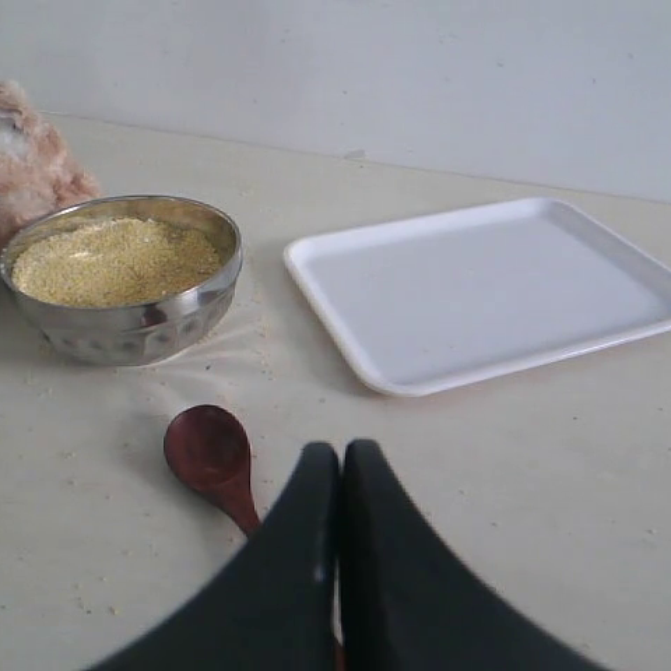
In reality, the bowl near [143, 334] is 12.7cm wide.
